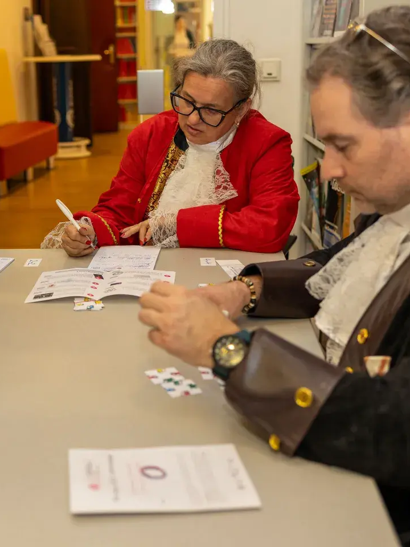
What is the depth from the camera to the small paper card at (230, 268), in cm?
213.7
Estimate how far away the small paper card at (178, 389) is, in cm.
136.9
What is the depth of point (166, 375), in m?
1.43
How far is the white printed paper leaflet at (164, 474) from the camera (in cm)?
107.1
